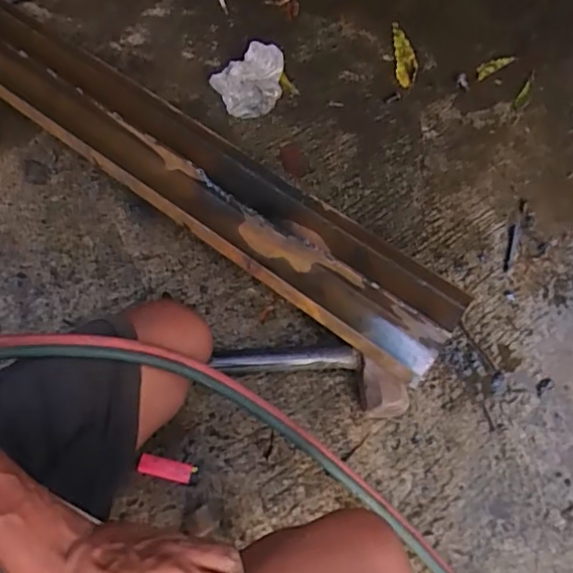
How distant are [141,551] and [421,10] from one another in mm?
1182

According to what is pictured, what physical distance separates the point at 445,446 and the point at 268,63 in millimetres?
675

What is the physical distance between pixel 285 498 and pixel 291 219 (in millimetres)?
391

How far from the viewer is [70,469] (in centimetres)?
52.6

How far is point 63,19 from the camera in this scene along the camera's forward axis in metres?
0.972

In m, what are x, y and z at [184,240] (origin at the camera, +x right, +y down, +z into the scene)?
(-0.157, -0.072, 0.859)

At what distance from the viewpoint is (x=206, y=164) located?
34.57 inches

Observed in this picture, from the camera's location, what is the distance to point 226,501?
0.717 metres

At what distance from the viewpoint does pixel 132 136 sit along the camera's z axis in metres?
0.842

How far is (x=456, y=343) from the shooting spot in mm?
848

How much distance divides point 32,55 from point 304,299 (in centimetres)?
59.0

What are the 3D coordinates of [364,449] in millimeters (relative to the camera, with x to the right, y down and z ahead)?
(102, 212, 765)

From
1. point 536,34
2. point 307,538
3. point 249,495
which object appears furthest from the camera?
point 536,34

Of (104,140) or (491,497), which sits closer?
(491,497)

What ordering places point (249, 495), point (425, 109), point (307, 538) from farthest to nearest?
point (425, 109) > point (249, 495) > point (307, 538)

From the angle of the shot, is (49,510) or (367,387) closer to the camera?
(49,510)

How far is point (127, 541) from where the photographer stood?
40.1 centimetres

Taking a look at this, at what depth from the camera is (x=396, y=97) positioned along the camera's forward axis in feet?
3.355

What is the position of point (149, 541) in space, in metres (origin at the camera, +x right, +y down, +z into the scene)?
(-0.095, 0.176, 0.402)

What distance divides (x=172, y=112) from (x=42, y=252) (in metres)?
0.289

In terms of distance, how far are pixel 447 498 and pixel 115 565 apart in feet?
1.626

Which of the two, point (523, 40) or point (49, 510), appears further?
point (523, 40)

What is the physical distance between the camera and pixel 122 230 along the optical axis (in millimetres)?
857
